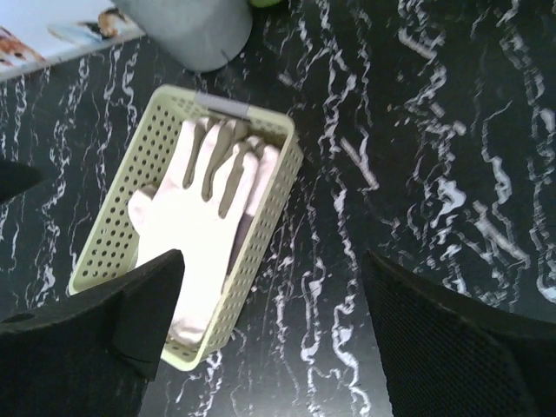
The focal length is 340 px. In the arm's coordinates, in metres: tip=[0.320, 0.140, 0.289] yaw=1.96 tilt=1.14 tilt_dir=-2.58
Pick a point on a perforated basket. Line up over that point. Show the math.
Perforated basket: pixel (109, 255)
Where the gripper would land: (355, 282)
Gap right in the image ≈ -0.319 m
Gap up in the image ≈ 0.035 m
Image right, in the arm's axes = (cos(yaw), sin(yaw)) = (cos(1.96), sin(1.96)) = (-0.379, 0.925)
Image up, in the arm's axes = (-sin(yaw), cos(yaw)) = (-0.925, -0.379)
Move = gap right * image right + gap up * image up = -0.319 * (-0.379, 0.925) + 0.035 * (-0.925, -0.379) = (0.089, -0.308) m
Goal = tip + move = (0.320, 0.140) + (0.089, -0.308) = (0.409, -0.168) m
Length of the move = sqrt(0.089^2 + (-0.308)^2) = 0.321 m
Lined up before the move (within 0.02 m)? 0.321 >= 0.02, so no
